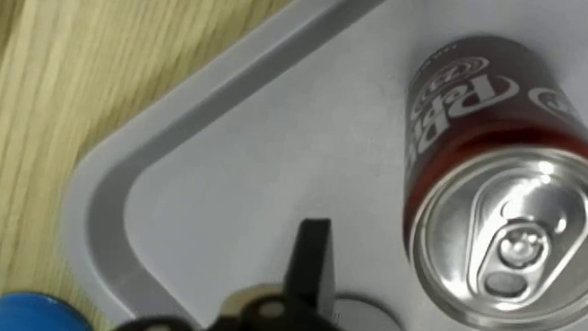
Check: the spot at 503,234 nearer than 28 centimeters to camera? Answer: Yes.
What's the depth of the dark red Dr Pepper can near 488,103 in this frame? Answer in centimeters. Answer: I'd say 16.7 centimeters.
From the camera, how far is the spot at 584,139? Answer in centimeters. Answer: Depth: 14.8 centimeters.
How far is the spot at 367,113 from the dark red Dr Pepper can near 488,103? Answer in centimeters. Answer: ~9.3 centimeters
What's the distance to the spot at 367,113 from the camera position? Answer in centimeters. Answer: 25.6 centimeters or so.
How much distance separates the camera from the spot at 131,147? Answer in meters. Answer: 0.262 meters or so.
